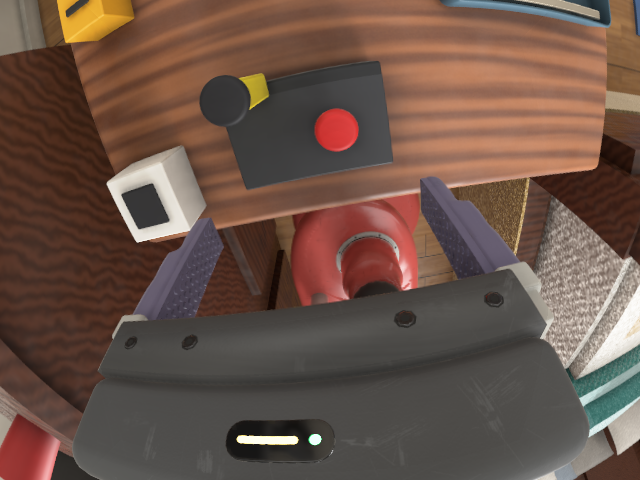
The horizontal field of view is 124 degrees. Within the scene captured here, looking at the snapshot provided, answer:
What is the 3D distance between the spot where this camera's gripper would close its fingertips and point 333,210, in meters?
0.542

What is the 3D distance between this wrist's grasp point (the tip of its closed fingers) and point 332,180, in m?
0.137

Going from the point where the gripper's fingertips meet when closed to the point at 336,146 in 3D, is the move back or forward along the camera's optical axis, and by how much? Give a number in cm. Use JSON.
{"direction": "forward", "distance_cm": 3.0}

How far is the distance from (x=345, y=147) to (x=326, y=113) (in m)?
0.025

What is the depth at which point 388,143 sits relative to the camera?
21.1 cm

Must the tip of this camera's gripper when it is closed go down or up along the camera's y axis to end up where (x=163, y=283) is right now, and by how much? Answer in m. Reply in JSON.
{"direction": "down", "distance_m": 0.032}

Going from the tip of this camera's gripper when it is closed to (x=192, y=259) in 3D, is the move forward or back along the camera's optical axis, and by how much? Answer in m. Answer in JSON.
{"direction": "back", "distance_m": 0.026}

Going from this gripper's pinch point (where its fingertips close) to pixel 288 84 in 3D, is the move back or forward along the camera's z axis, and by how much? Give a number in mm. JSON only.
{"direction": "forward", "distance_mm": 34}

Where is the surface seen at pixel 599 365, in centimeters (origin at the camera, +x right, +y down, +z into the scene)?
(83.8, 37.6, 54.3)

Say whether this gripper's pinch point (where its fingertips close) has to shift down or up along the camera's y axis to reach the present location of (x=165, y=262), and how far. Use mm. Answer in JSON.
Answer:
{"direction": "down", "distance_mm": 24}

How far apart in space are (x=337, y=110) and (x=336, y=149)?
2.6cm

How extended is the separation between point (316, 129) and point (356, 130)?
0.025 meters

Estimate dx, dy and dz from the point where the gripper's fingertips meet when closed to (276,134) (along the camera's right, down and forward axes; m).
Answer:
(-0.030, -0.064, 0.055)

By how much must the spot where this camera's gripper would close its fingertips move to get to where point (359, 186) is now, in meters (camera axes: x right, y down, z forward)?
(0.041, -0.038, 0.133)

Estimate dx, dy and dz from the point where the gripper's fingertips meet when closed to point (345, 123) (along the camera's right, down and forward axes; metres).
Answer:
(0.018, -0.058, 0.021)

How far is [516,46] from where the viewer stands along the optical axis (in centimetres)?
19.5

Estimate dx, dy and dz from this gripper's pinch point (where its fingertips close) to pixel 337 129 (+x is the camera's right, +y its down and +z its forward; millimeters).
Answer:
(13, -55, 24)

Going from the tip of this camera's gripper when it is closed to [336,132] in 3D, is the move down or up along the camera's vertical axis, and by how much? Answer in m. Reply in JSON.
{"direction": "up", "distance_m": 0.053}

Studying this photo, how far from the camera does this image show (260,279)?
86.5 cm

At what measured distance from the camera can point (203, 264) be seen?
0.136 metres
